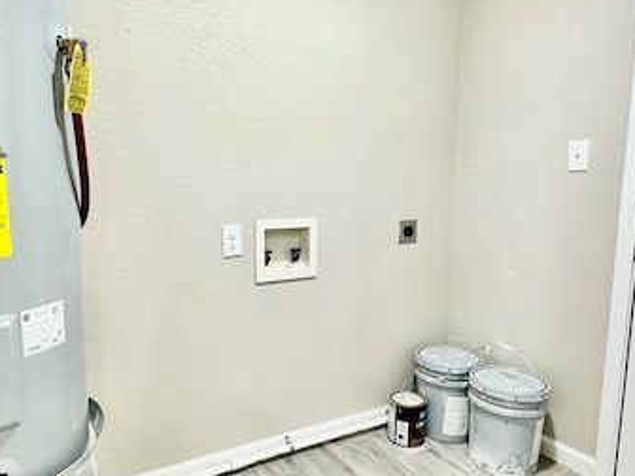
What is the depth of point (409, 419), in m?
2.125
